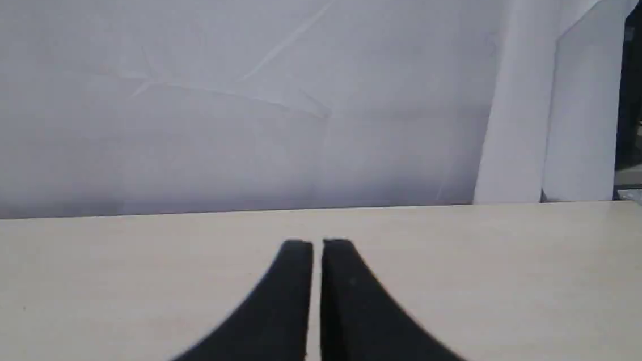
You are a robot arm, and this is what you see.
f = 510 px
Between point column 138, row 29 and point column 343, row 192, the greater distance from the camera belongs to point column 343, row 192.
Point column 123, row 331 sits 46.3 cm from the camera.
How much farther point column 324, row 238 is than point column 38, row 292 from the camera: 11.8 cm.
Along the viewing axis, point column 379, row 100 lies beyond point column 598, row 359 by 26.5 cm.
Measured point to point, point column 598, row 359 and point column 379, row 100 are 40.3 cm apart.
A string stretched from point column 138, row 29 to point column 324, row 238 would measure 35.4 cm.
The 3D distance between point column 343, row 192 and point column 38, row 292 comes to 40.8 cm.
